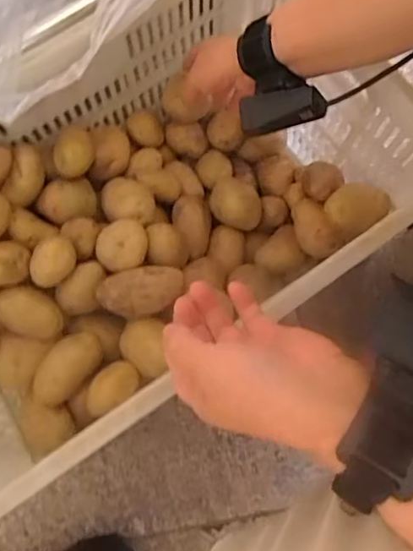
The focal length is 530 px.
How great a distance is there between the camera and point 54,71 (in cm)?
45.3

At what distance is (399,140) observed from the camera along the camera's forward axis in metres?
0.479

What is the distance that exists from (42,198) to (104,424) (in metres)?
0.257

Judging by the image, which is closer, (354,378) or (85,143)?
(354,378)

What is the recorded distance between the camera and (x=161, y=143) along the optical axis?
639mm

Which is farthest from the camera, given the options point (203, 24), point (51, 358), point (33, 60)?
point (203, 24)

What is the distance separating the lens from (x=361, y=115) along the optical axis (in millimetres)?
506

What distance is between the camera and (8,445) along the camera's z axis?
486 mm

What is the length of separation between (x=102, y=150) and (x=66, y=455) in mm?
321

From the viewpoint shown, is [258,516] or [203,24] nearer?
[203,24]

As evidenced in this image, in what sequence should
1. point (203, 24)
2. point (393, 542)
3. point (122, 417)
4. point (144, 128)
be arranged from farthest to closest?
point (144, 128) → point (203, 24) → point (122, 417) → point (393, 542)

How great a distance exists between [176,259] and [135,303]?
0.072 m

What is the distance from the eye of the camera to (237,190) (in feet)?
1.990

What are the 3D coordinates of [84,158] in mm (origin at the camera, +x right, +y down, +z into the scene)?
(-124, -119, 522)

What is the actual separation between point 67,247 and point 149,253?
0.082 m

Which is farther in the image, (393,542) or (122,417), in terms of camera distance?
(122,417)

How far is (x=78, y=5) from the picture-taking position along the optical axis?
464 millimetres

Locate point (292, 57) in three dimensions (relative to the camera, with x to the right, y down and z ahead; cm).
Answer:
(6.9, -17.4, 40.8)

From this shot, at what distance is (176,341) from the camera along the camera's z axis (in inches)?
12.55

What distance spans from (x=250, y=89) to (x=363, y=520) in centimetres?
34.0

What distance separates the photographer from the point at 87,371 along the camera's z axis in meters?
0.513

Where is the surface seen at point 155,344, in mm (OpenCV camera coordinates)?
(-49, 63, 520)

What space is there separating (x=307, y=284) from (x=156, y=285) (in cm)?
15.8
